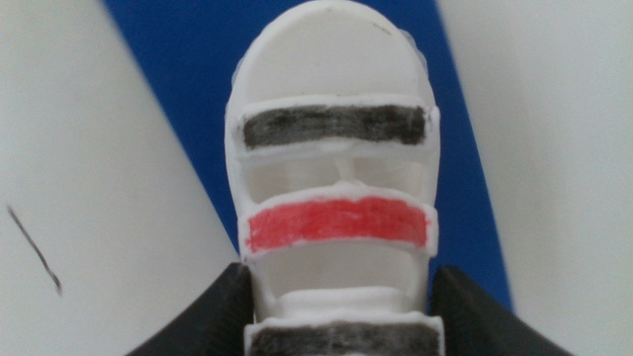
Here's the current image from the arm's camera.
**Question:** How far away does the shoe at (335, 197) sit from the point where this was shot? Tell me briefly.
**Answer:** The shoe at (335, 197) sits about 9.3cm away.

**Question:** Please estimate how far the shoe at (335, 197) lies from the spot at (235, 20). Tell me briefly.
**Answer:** My estimate is 9.2cm.

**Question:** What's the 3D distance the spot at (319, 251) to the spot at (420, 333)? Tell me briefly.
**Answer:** Straight line: 2.6cm.

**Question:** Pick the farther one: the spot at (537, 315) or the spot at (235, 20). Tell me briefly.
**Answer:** The spot at (537, 315) is further away.

